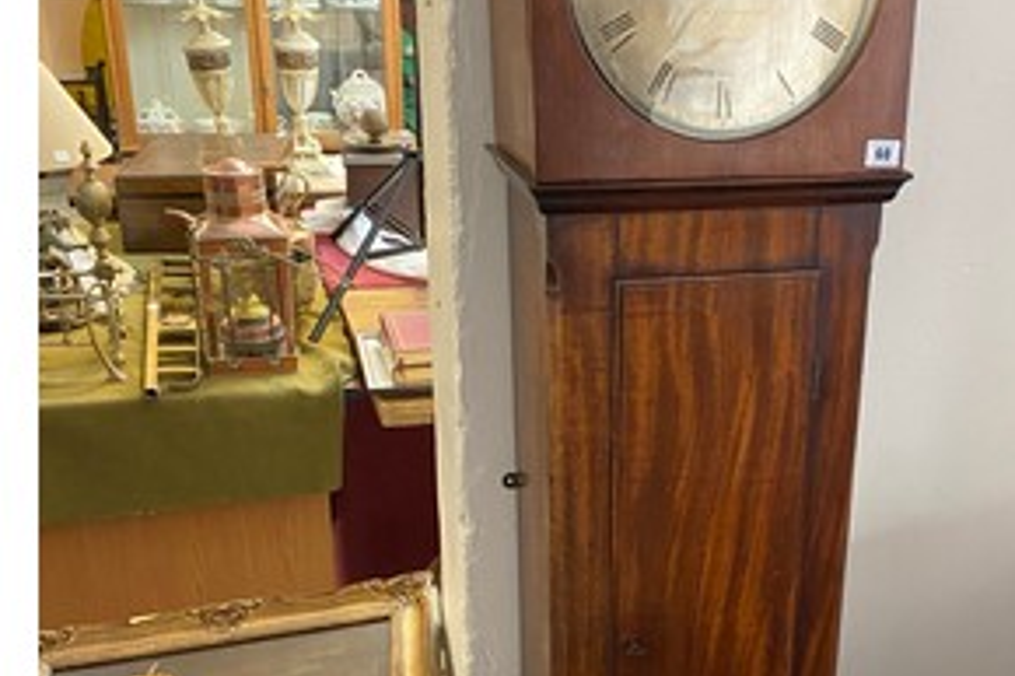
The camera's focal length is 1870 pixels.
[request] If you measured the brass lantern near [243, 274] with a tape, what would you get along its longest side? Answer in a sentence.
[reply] It's 1.0 ft long.
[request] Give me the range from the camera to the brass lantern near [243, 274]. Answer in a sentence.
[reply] I'd say 9.1 ft.
